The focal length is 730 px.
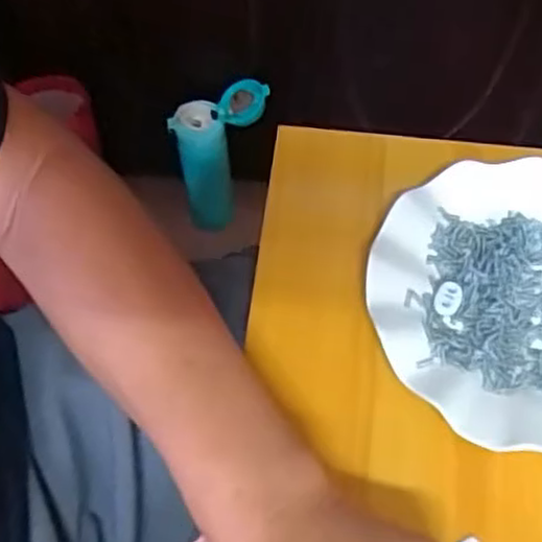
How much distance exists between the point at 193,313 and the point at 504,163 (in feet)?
0.73

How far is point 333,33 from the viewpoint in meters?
0.88

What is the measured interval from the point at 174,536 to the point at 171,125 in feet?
1.69

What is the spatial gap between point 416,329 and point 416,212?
76 millimetres

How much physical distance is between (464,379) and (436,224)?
100mm

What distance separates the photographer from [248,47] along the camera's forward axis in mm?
905

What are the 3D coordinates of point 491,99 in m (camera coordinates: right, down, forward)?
(0.287, -0.223, 0.940)

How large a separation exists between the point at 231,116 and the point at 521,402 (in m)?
0.58

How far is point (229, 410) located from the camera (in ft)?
1.12

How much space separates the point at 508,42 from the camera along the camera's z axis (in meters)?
0.86

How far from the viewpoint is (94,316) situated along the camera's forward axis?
0.36 metres

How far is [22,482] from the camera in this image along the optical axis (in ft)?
1.49

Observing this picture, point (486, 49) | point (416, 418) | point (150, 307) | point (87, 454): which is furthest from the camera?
point (486, 49)

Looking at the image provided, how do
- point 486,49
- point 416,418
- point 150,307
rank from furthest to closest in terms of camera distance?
point 486,49
point 416,418
point 150,307

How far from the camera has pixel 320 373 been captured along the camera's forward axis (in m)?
0.42

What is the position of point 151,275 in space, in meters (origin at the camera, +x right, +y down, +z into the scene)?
(-0.059, 0.002, 0.369)

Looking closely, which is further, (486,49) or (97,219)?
(486,49)

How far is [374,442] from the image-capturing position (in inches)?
15.79

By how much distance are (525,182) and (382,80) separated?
52.0 cm

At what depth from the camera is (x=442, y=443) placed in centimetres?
39.8

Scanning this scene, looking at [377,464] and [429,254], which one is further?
[429,254]

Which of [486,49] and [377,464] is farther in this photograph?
[486,49]

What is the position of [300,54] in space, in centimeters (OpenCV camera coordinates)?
(3.7, -26.9, 91.0)
